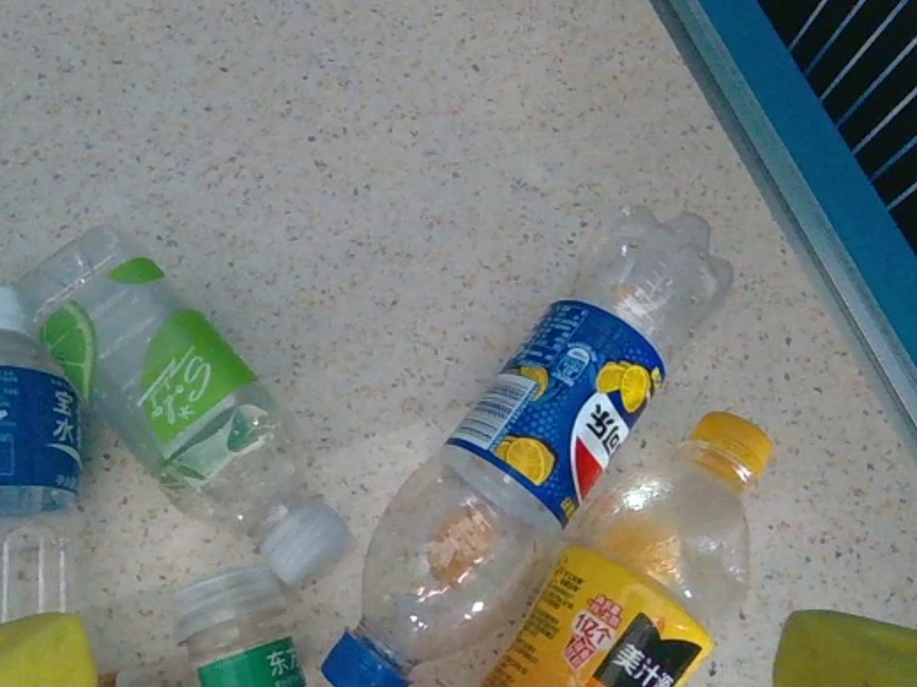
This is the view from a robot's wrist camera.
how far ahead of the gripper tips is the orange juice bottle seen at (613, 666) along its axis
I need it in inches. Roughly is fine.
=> 4
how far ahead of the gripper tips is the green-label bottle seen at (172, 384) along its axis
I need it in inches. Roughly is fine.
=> 6
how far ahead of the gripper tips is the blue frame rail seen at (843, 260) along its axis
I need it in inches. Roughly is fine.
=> 11
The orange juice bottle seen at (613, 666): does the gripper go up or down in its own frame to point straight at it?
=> down
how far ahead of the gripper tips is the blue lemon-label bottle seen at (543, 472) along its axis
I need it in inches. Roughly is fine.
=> 6
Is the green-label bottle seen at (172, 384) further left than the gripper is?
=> yes
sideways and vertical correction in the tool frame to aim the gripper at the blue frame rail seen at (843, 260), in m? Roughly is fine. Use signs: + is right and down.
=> (0.22, 0.03)
